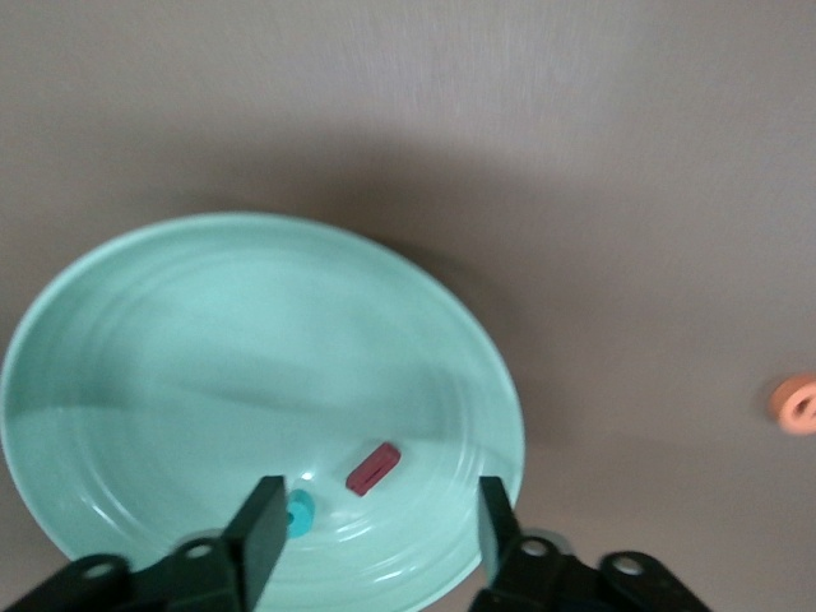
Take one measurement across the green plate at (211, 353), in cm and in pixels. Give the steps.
Real size ~ 19.1 cm
Edge pixels: (13, 340), (520, 480)
Size in the image = sqrt((520 - 13)**2 + (480 - 340)**2) = 526 px
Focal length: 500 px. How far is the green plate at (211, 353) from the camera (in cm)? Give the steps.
Distance = focal length * real size / size in the image = 500 * 19.1 / 526 = 18.2 cm
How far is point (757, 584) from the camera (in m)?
0.260
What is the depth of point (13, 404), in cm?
17.9
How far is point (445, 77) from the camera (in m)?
0.165
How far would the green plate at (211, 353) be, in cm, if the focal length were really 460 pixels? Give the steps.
Distance = focal length * real size / size in the image = 460 * 19.1 / 526 = 16.7 cm
